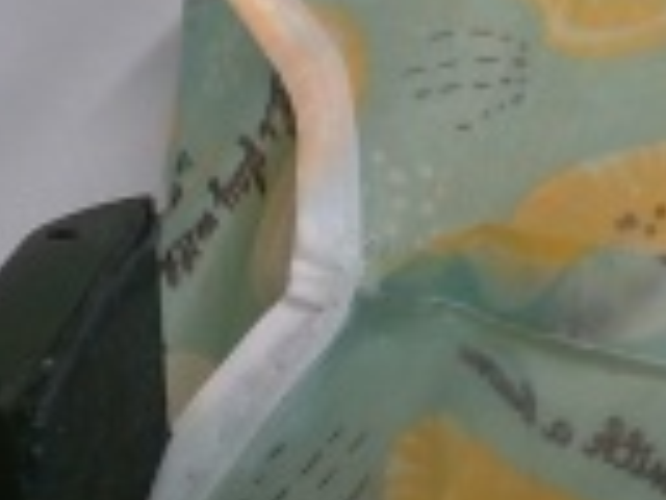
By my estimate, the spot at x=59, y=91 is 231 millimetres from the camera.
From the spot at x=398, y=33 to the spot at x=80, y=80 it is 94 millimetres.
The distance from the camera to the spot at x=91, y=127 exceeds that to the spot at x=626, y=294 by 102 millimetres.
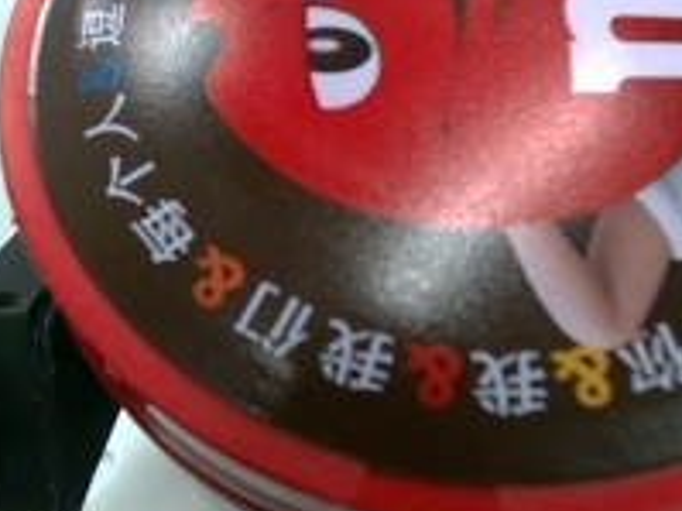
By my estimate, the spot at x=351, y=63 is 67 millimetres from the camera.
From the spot at x=488, y=190 to the spot at x=351, y=36 it is 20 millimetres.
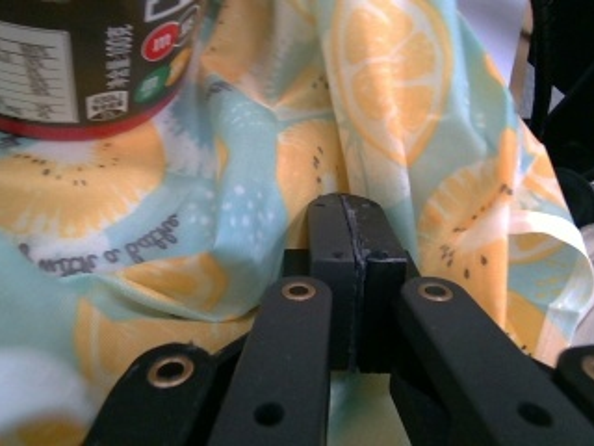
By my estimate, the spot at x=149, y=339 is 83 millimetres from the camera.
From the spot at x=195, y=277 to the spot at x=149, y=339 it is 18 millimetres.
